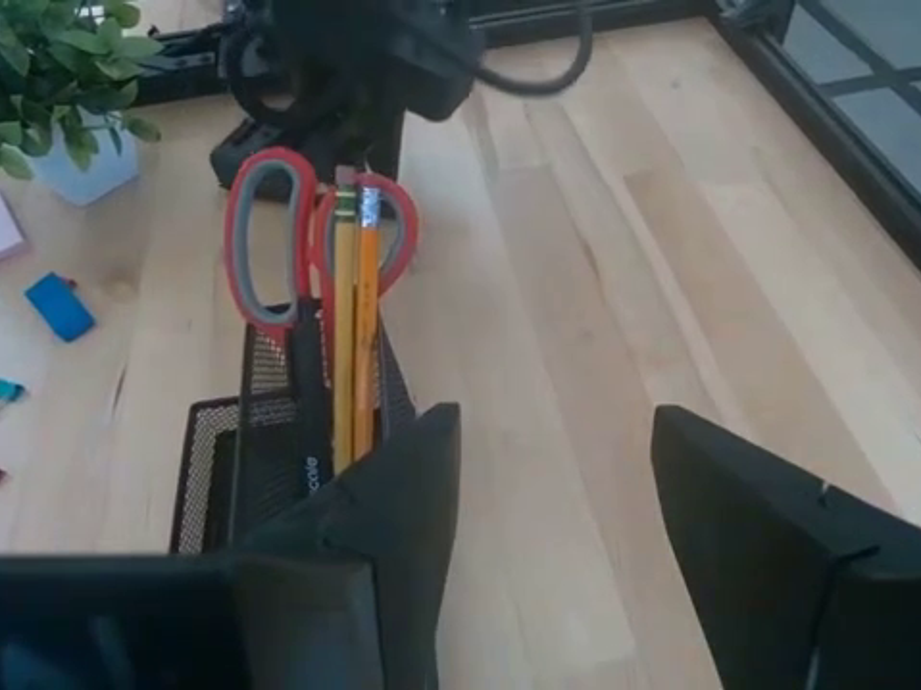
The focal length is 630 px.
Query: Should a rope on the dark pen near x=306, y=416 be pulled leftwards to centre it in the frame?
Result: no
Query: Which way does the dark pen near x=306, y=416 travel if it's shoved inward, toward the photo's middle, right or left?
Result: right
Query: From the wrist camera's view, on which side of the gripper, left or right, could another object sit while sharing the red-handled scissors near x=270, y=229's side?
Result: left
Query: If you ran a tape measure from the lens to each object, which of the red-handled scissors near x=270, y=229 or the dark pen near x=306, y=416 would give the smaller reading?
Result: the dark pen
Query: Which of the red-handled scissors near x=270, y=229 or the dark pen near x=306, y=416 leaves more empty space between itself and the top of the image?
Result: the dark pen
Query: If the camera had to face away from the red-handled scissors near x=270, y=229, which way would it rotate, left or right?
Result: right
